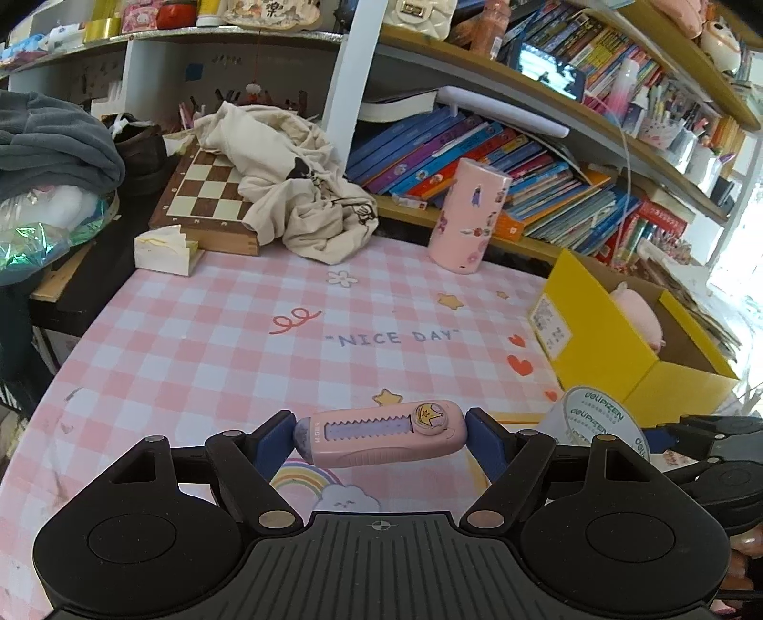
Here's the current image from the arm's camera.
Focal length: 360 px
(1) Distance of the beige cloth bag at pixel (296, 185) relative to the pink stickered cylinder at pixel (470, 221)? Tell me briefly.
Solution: roughly 24.3 centimetres
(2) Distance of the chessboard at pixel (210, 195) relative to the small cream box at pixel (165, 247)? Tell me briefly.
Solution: roughly 9.7 centimetres
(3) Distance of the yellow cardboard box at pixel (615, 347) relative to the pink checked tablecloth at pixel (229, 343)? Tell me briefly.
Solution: roughly 37.0 centimetres
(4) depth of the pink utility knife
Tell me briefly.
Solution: I'd estimate 13.6 centimetres.
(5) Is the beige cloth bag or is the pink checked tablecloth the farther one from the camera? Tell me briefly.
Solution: My answer is the beige cloth bag.
